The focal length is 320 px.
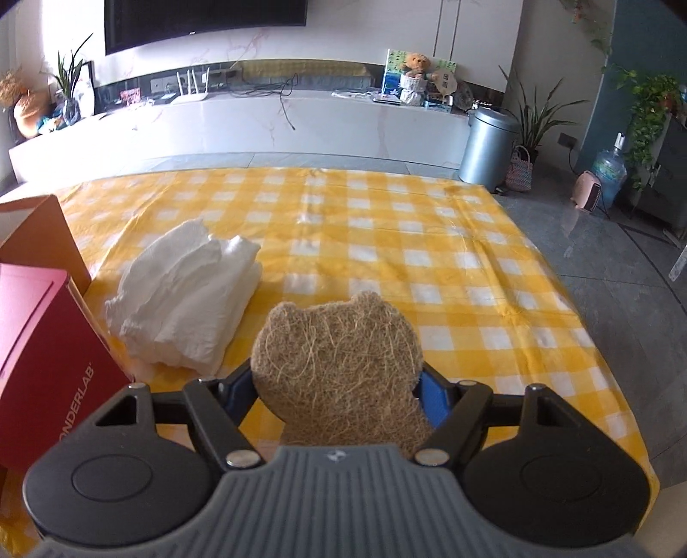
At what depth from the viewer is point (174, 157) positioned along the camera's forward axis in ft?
4.76

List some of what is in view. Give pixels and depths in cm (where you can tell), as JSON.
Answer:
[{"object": "folded white towel", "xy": [189, 309], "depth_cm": 21.0}, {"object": "red box", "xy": [39, 356]}]

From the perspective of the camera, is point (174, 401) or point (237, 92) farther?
point (237, 92)

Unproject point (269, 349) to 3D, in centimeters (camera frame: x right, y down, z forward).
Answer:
(-2.6, 2.2, 11.5)

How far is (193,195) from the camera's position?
39.7cm

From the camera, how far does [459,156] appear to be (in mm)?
1515

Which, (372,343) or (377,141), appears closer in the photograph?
(372,343)

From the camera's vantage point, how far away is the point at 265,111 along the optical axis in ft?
4.41

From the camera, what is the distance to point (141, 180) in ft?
1.42

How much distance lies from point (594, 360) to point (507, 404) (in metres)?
0.27

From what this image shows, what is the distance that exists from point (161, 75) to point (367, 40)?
1166mm

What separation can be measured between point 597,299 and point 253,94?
1770 millimetres

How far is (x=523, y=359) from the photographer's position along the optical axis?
249 mm

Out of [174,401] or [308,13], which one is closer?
[174,401]

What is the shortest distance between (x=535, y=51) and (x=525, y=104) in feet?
1.34

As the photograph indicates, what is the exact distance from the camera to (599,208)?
1574mm

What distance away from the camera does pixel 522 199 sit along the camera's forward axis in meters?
1.43

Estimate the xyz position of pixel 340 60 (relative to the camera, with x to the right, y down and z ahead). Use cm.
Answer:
(0.2, -119.2, 137.0)
